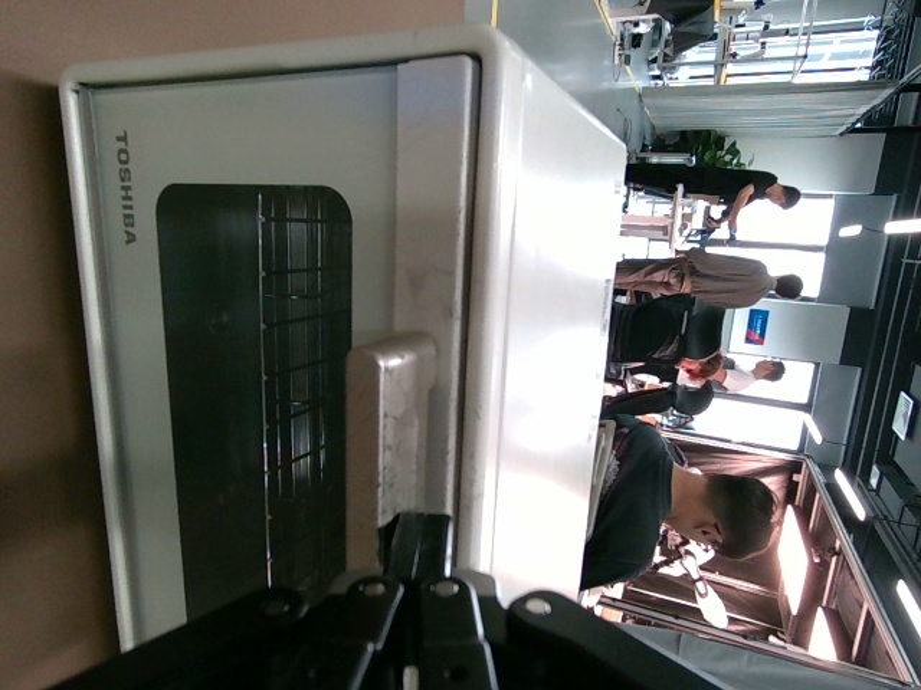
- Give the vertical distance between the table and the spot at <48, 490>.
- 0 inches
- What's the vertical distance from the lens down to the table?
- 10 inches
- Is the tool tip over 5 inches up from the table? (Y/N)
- Y
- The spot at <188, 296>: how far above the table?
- 3 inches
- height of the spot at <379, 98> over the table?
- 7 inches
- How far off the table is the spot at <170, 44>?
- 0 inches
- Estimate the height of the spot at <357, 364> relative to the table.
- 7 inches
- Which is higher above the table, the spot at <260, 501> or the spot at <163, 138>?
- The spot at <260, 501>
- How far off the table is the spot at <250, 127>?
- 5 inches
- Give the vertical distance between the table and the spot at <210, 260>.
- 4 inches
